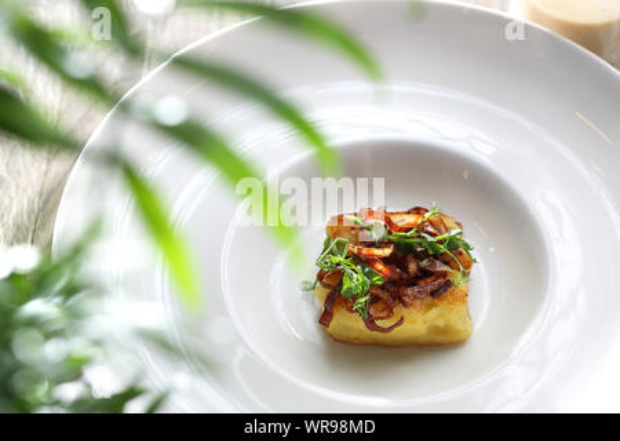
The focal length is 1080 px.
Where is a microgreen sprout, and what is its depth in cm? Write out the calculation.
Location: (350, 273)
Edges: (324, 244), (367, 316)
Size in the image = √((367 - 324)² + (316 - 244)²) = 84 px
True size ≈ 3.4 cm
Depth = focal length × true size / size in the image = 1080 × 3.4 / 84 = 43.7 cm
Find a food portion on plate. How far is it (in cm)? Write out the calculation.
Location: (394, 279)
Edges: (317, 274), (466, 281)
Size in the image = √((466 - 317)² + (281 - 274)²) = 149 px
True size ≈ 6.2 cm
Depth = focal length × true size / size in the image = 1080 × 6.2 / 149 = 44.9 cm
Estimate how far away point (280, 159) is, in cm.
47.9
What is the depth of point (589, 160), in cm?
45.9
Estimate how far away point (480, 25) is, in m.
0.494
